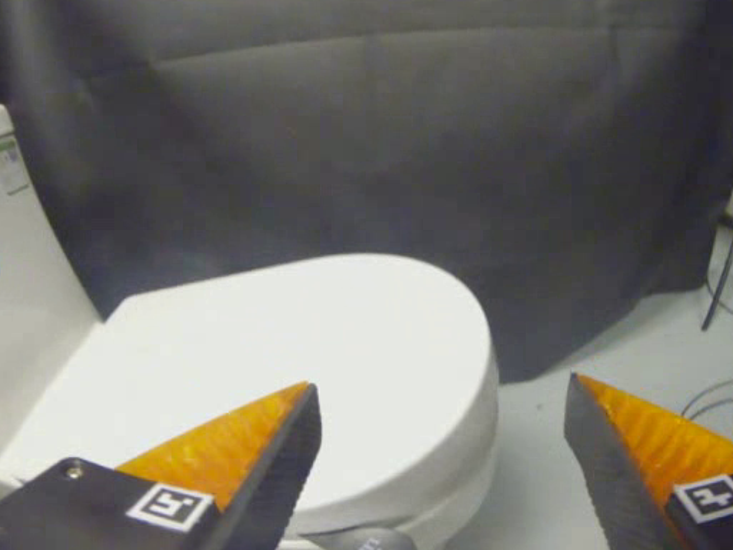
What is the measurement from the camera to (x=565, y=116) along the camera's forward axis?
57.8 centimetres

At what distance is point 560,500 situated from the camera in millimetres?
621

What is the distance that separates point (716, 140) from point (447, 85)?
0.490 m

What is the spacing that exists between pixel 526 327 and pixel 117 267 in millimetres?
735

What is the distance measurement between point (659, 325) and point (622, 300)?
0.691ft

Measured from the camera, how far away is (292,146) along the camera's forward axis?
0.628m

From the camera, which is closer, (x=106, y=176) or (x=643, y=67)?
(x=643, y=67)

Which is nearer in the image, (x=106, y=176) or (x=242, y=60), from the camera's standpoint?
(x=242, y=60)

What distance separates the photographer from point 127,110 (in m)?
0.614

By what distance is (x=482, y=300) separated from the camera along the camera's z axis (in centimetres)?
75.2

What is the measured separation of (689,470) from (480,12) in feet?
2.069

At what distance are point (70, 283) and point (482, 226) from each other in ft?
1.874

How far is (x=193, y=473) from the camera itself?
0.314 feet

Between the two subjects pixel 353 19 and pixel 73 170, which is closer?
pixel 353 19

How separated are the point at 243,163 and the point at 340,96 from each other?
0.179 metres

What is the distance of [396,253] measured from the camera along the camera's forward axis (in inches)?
27.81

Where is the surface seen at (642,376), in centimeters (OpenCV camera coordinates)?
(52.3, 24.8, 78.6)

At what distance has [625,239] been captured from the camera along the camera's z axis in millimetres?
689

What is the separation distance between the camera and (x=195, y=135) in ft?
2.062

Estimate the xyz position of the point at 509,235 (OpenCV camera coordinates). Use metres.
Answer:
(0.216, -0.067, 0.685)

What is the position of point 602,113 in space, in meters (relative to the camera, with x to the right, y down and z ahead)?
(0.333, -0.260, 0.570)
